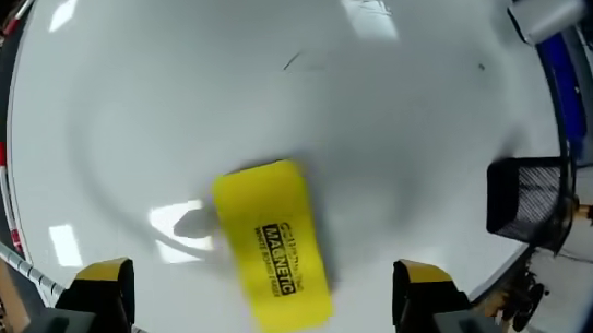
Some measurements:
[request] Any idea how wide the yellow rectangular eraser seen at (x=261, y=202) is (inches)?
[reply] About 1.8 inches.
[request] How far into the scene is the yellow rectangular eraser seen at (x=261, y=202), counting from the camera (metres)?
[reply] About 0.122 metres.
